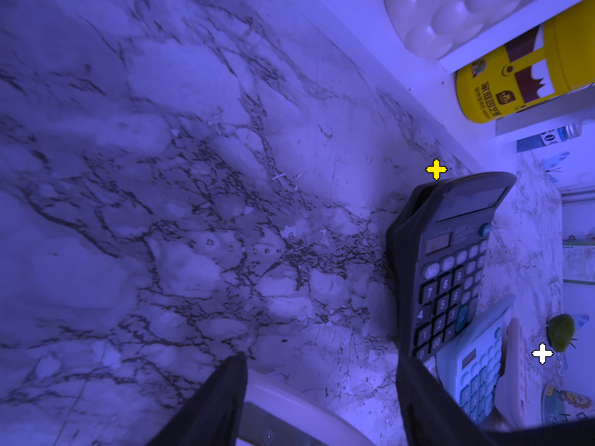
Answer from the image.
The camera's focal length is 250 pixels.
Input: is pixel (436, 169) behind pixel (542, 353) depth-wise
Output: No.
